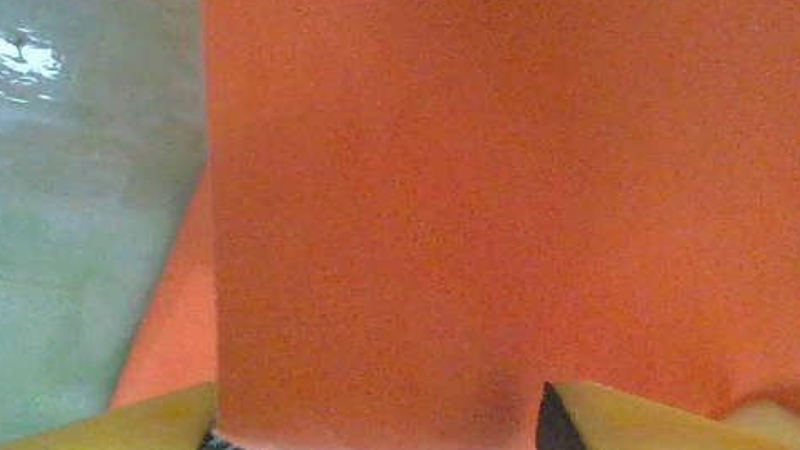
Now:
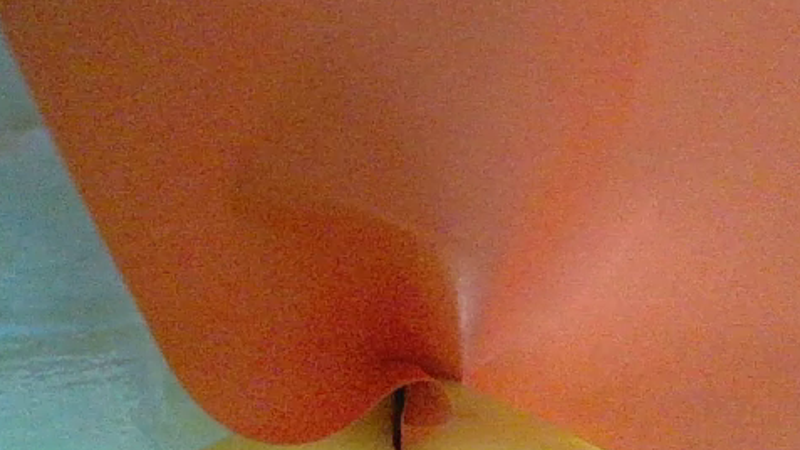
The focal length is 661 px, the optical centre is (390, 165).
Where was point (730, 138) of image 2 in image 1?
[546, 102]
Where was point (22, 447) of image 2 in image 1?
[2, 206]
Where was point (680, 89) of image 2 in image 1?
[510, 56]
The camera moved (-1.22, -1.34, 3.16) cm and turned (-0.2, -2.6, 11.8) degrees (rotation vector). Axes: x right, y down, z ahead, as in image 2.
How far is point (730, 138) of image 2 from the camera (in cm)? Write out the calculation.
Match in image 1: (546, 102)
Lens distortion: small
Without the rotation = (546, 102) rotated by (0.2, 2.6, -11.8) degrees = (561, 65)
Shift in x = 561 - 730 = -169 px
Pixels from centre = 561 - 390 = 171 px
Depth = (focal length * move right - pixels from centre * move ahead) / shift = (661 * (-1.22) - 171 * 3.16) / (-169) = (-806.42 - 540.36) / (-169) = -1346.78 / (-169) = 8.0 cm
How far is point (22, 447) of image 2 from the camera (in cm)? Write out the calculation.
Match in image 1: (2, 206)
Lens distortion: small
Without the rotation = (2, 206) rotated by (0.2, 2.6, -11.8) degrees = (57, 276)
Shift in y = 276 - 447 = -171 px
Pixels from centre = 276 - 165 = 111 px
Depth = (focal length * move down - pixels from centre * move ahead) / shift = (661 * (-1.34) - 111 * 3.16) / (-171) = (-885.74 - 350.76) / (-171) = -1236.5 / (-171) = 7.2 cm
